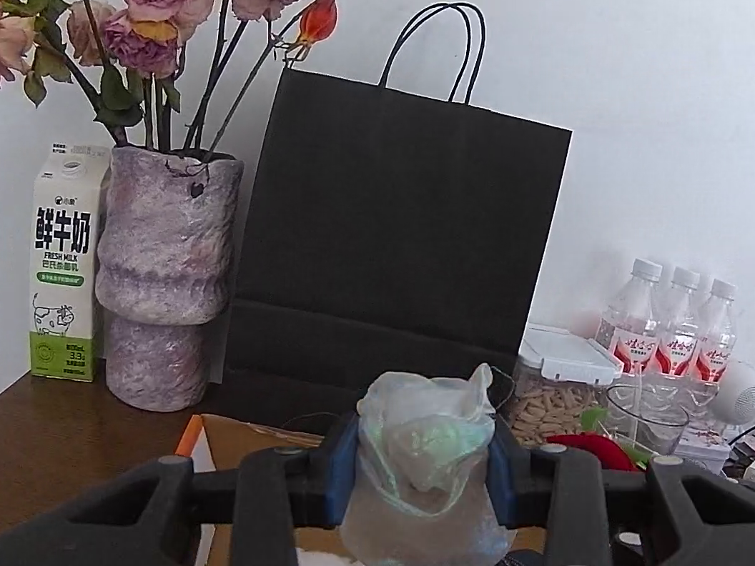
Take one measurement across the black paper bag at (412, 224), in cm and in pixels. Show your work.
True span ≈ 24.8 cm
Edge pixels: (253, 188), (543, 254)
Apparent span = sqrt((543 - 253)^2 + (254 - 188)^2) = 297 px
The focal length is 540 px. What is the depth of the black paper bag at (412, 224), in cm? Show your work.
Depth = focal length * true span / apparent span = 540 * 24.8 / 297 = 45.1 cm
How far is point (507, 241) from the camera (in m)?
0.442
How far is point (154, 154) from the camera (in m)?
0.384
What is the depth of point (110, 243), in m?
0.407
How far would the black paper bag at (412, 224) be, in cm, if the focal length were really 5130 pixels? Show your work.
Depth = focal length * true span / apparent span = 5130 * 24.8 / 297 = 428.4 cm
